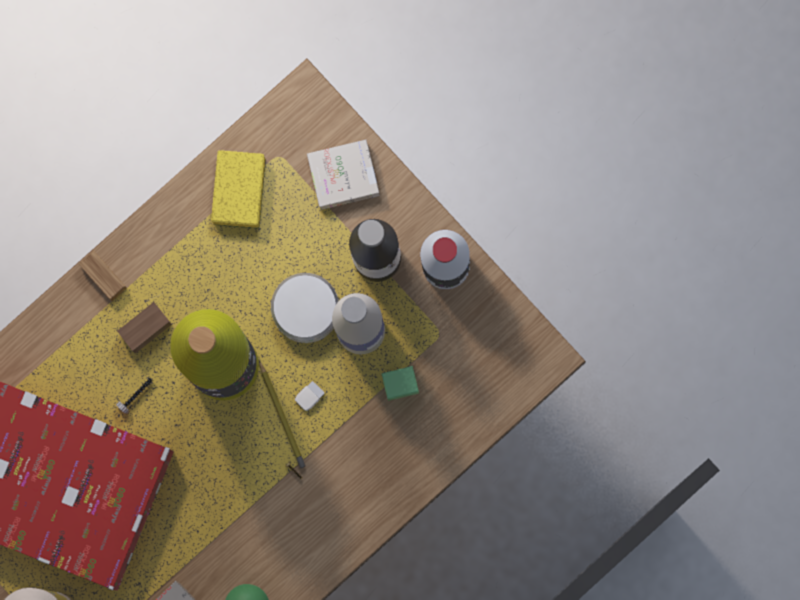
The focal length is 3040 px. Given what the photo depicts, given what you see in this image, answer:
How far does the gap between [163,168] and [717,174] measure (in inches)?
32.28

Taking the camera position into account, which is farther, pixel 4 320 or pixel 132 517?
pixel 4 320

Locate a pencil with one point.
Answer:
[282, 416]

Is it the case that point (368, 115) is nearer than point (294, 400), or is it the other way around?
point (294, 400)

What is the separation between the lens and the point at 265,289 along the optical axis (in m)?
3.82

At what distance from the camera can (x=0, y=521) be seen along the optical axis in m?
3.73

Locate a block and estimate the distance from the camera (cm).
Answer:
(144, 327), 377.8 cm

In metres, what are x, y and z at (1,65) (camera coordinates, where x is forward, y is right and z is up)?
(4.534, -0.594, 0.350)

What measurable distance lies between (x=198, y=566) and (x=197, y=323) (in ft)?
1.26

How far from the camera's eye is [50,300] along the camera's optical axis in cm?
382.3

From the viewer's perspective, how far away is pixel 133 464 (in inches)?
147.22

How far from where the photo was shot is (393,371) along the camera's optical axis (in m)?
3.77

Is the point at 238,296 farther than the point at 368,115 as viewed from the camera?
No

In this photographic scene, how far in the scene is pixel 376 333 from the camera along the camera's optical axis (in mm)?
3671

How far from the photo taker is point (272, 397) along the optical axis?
379.3 cm

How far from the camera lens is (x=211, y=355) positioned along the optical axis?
352.5 cm

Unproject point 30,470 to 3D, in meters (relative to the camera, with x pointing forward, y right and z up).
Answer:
(3.742, -0.455, -0.210)

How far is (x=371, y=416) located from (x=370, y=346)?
4.08 inches

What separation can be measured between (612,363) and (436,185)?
14.56 inches
